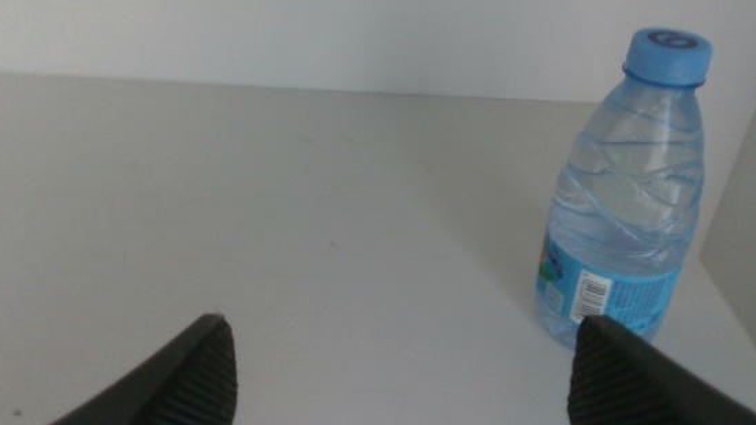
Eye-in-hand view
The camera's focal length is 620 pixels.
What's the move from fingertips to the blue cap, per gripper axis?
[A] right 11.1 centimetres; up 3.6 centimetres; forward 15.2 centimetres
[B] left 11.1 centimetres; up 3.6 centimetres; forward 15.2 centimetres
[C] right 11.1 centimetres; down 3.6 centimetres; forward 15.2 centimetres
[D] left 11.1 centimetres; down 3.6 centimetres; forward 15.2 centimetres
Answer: [A]
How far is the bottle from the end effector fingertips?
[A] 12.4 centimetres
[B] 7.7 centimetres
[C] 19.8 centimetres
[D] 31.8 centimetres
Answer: [C]
